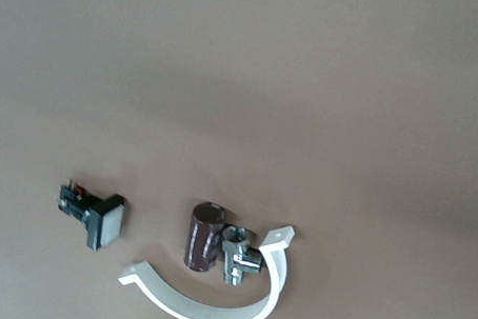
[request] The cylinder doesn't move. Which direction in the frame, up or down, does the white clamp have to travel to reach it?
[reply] Up
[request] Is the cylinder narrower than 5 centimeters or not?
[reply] Yes
